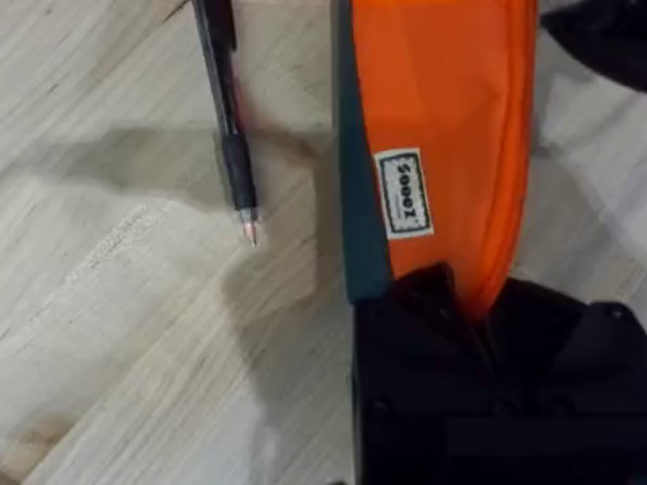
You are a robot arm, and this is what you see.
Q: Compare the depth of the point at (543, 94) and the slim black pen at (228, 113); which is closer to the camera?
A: The slim black pen at (228, 113).
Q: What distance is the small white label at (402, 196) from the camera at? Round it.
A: 20 cm.
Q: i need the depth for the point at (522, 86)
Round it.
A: 16 cm.
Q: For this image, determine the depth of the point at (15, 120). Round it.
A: 21 cm.
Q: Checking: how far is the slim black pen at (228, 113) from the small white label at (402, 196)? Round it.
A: 9 cm.
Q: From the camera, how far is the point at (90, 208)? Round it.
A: 22 cm.
